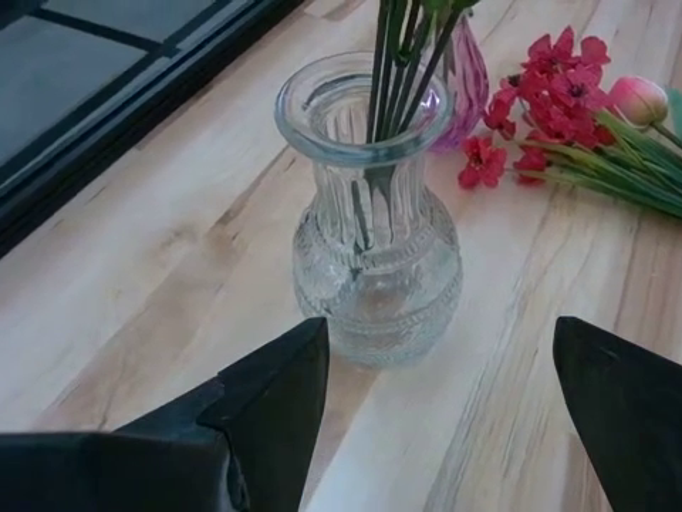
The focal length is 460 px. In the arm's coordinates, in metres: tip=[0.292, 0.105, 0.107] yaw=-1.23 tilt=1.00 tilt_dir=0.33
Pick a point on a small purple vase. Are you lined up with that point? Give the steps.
Small purple vase: at (462, 68)
Where the gripper would land if lowered straight down: (420, 466)
Error right in the image: about 0.027 m
Error up in the image: about 0.203 m
Image right, in the arm's axes = (cos(yaw), sin(yaw)) = (cos(-1.23), sin(-1.23)) = (0.334, -0.942)
Image up, in the arm's axes = (-sin(yaw), cos(yaw)) = (0.942, 0.334)
Move = error right * image right + error up * image up = 0.027 * (0.334, -0.942) + 0.203 * (0.942, 0.334) = (0.200, 0.042) m
New position = tip + move = (0.292, 0.105) + (0.200, 0.042) = (0.492, 0.147) m
Distance to move = sqrt(0.200^2 + 0.042^2) = 0.204 m
Lined up (within 0.02 m)? 0.204 >= 0.02, so no
